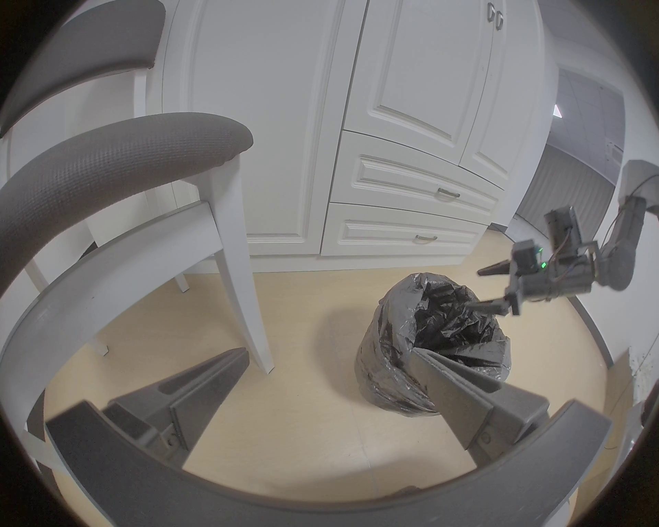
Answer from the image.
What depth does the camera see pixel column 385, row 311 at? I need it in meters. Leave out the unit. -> 0.264
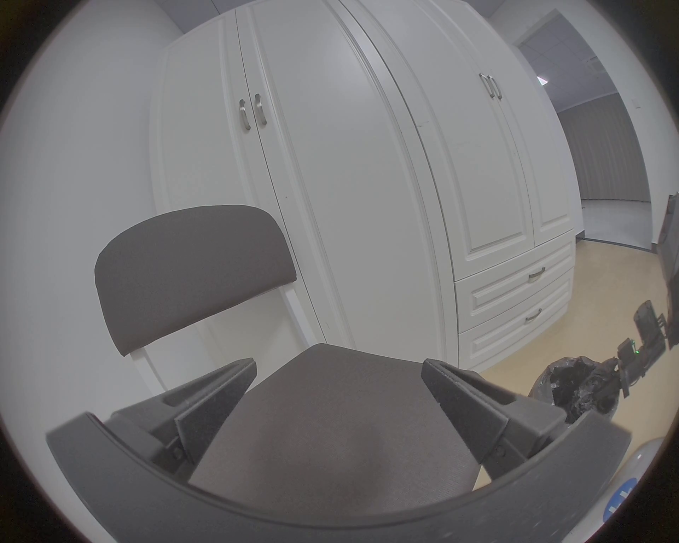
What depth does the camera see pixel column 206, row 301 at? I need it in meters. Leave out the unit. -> 0.271
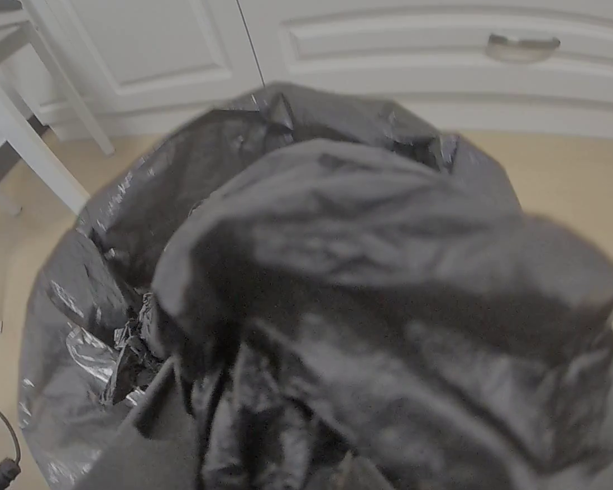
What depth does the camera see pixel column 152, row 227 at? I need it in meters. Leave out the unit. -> 0.155
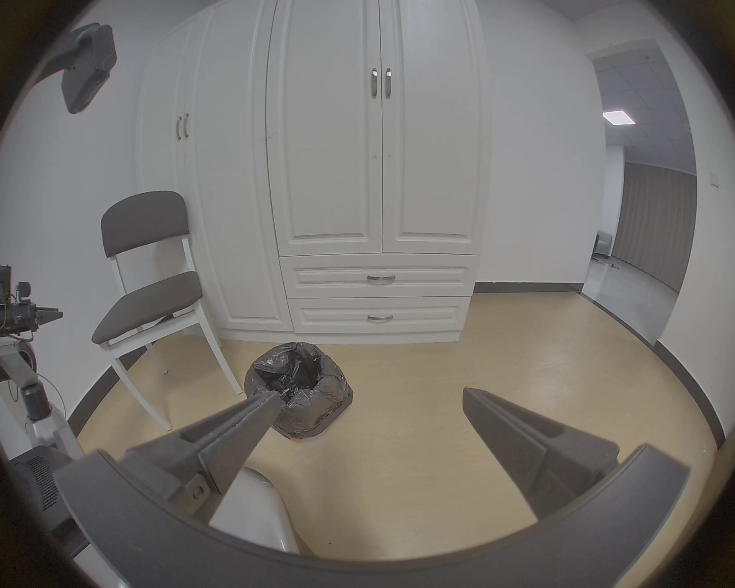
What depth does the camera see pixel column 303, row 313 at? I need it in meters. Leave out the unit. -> 0.843
